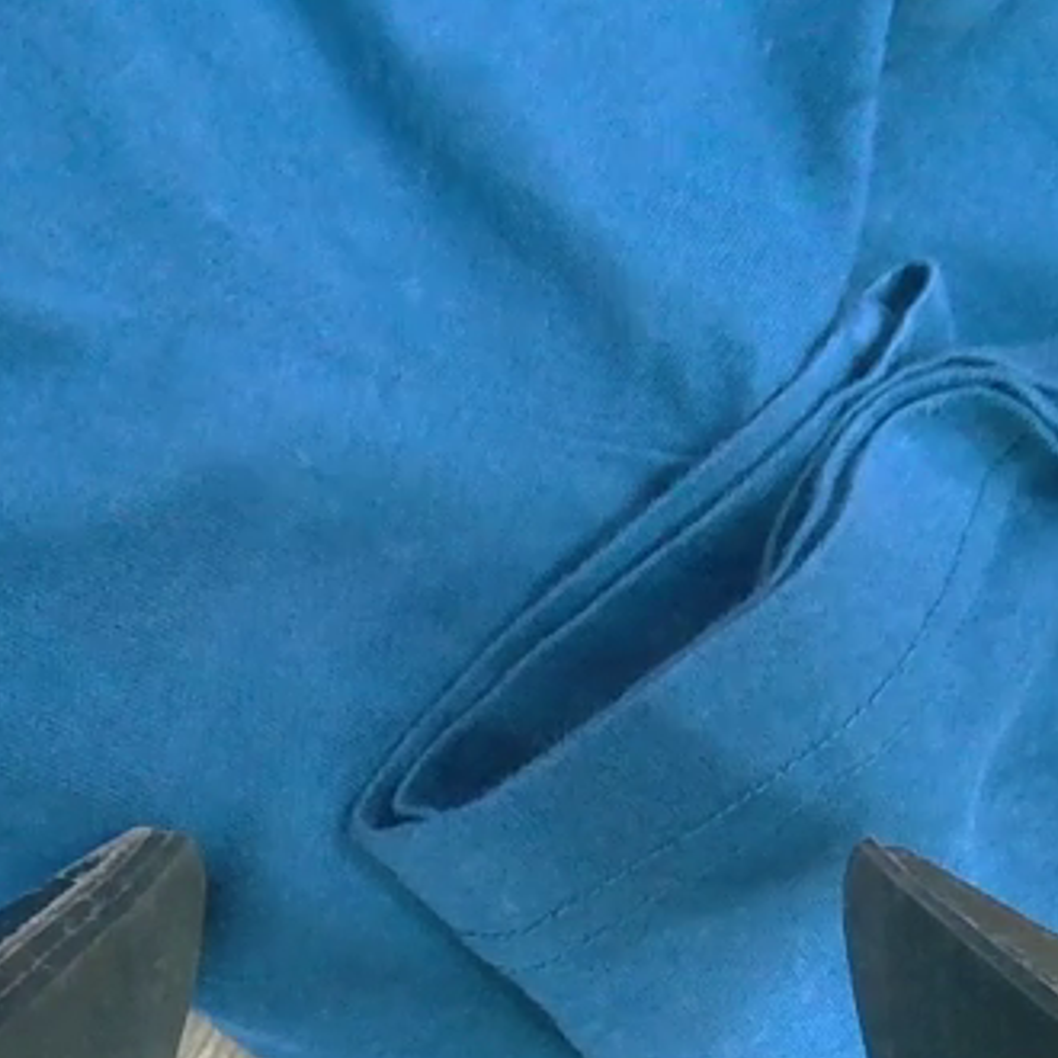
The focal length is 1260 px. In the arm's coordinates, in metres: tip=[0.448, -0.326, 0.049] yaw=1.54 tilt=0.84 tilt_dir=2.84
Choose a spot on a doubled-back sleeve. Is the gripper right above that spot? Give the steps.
Doubled-back sleeve: at (803, 687)
Where the gripper would land: (519, 863)
Offset right in the image ≈ 0.032 m
Offset up in the image ≈ 0.021 m
Image right, in the arm's axes = (cos(yaw), sin(yaw)) = (cos(1.54), sin(1.54)) = (0.031, 1.000)
Image up, in the arm's axes = (-sin(yaw), cos(yaw)) = (-1.000, 0.031)
Move = offset right × image right + offset up × image up = 0.032 × (0.031, 1.000) + 0.021 × (-1.000, 0.031) = (-0.020, 0.033) m
Goal = tip + move = (0.448, -0.326) + (-0.020, 0.033) = (0.428, -0.293) m
Length of the move = √((-0.020)² + 0.033²) = 0.039 m
Lined up (within 0.02 m)? 0.039 ≥ 0.02, so no
